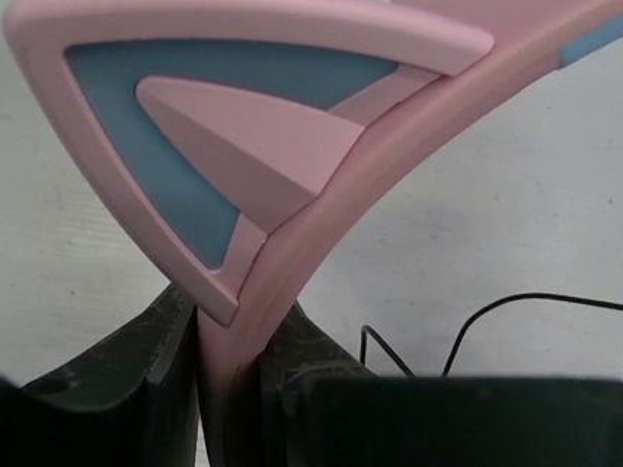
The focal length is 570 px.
From the camera, how far is the pink headband located at (280, 258)? Give it in cm. No need to be exact. Leave out the unit.
8

What distance is the spot at pixel (162, 198) from the camera at? Give it in cm. No need to be exact. Leave out the unit.
8

How far away from the viewer does the cat ear located at (221, 98) sit? Give it in cm. No need to be exact. Leave out the unit.
7

Tell me which of the spot at pixel (64, 322) and the spot at pixel (562, 207) sits nearer to the lens.
spot at pixel (64, 322)

